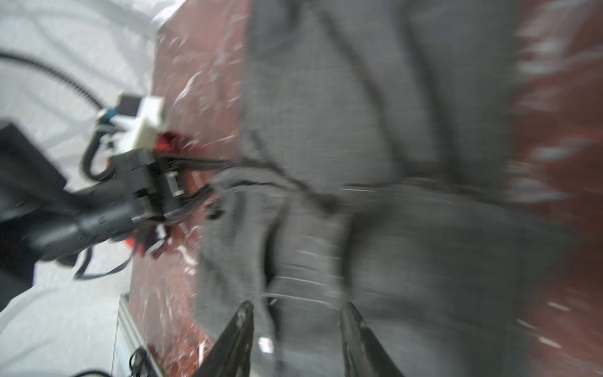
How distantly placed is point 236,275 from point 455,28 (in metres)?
0.240

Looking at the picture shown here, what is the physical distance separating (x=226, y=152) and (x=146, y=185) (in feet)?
0.413

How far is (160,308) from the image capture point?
0.429 m

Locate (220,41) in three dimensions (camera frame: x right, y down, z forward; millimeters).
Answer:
(-119, -227, 345)

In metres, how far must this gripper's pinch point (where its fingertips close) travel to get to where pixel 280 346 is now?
0.090

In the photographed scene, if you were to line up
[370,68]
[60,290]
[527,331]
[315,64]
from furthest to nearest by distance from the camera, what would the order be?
1. [60,290]
2. [315,64]
3. [370,68]
4. [527,331]

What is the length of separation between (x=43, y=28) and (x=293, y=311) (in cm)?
76.6

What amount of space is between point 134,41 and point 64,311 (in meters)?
0.702

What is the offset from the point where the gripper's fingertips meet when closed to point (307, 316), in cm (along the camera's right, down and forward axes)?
(1.1, 3.3, 5.6)

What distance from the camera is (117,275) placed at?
0.623 metres

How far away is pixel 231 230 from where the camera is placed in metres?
0.216

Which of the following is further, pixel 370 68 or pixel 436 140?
pixel 370 68

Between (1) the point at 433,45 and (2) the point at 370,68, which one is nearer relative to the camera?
(1) the point at 433,45

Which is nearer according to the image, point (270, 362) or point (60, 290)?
point (270, 362)

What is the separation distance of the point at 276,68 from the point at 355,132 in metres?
0.110

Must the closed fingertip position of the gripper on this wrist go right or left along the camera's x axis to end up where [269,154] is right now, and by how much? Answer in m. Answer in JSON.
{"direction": "left", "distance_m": 0.022}

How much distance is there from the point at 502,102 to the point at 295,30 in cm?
17.1

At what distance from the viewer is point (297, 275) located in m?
0.155

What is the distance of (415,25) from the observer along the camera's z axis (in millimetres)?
134

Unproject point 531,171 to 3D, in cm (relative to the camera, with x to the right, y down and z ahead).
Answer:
(12.9, -0.9, 11.4)

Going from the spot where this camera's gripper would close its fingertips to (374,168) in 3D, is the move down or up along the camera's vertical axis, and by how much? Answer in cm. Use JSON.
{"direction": "up", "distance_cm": 6.5}

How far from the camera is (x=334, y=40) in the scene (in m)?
0.168

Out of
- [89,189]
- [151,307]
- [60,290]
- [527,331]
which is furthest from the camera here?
[60,290]

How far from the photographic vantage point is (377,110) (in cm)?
14.7

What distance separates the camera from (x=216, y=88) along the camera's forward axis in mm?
343

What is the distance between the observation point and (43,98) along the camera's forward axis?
0.484m

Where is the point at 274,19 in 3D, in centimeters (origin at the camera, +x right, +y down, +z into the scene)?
(-1.9, -15.8, 20.9)
